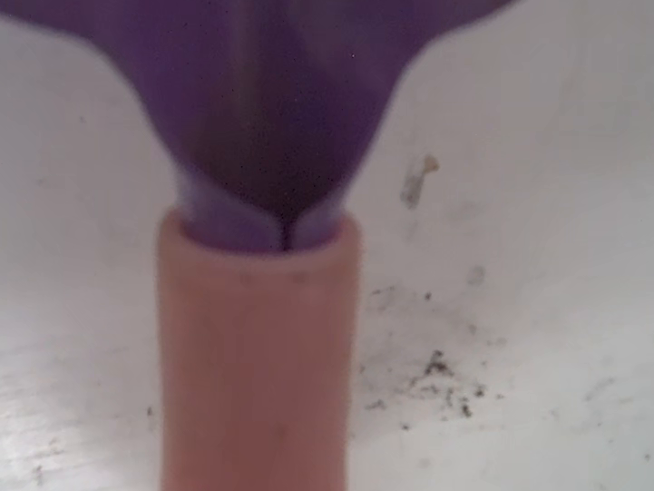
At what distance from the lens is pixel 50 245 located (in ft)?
0.28

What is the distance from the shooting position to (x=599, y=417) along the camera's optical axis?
0.13 meters

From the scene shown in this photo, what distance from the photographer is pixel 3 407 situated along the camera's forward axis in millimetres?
88

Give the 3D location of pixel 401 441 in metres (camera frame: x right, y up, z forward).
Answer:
(0.014, -0.036, 0.118)

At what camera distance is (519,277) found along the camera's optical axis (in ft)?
0.37

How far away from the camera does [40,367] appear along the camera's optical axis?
89 millimetres

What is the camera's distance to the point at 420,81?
9.6 centimetres

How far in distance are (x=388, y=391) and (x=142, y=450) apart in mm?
45

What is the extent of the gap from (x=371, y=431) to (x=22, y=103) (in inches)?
3.10

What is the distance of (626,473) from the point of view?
0.14 metres

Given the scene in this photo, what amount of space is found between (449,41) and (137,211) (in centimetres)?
5.0

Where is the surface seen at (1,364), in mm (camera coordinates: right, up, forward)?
(-50, -17, 86)

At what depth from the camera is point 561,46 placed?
0.10 meters

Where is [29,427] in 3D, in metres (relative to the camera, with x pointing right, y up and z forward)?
(-0.049, -0.028, 0.091)

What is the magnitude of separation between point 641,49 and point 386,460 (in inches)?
3.02

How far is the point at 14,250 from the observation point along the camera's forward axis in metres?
0.08
